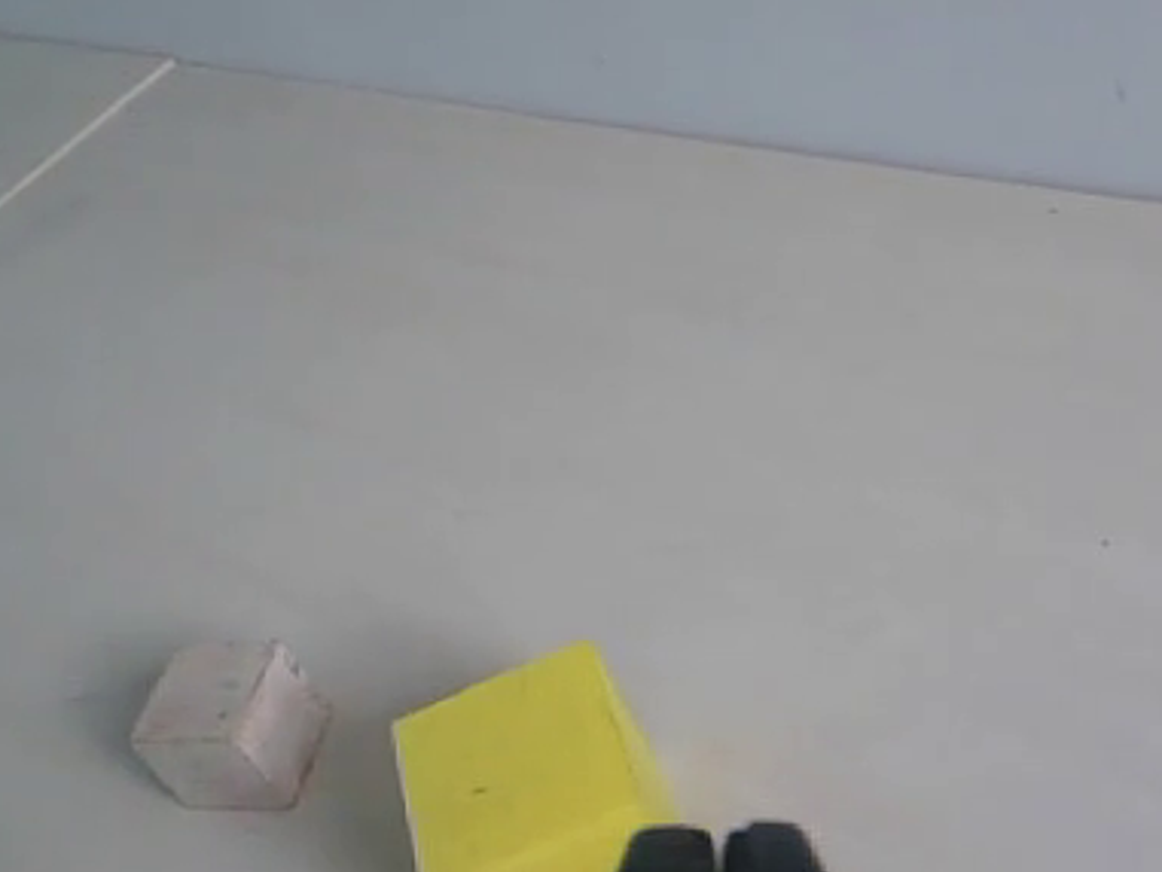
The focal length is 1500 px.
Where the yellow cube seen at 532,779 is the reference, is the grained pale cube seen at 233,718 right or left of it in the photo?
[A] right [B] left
B
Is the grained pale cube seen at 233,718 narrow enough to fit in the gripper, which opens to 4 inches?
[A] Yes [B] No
A
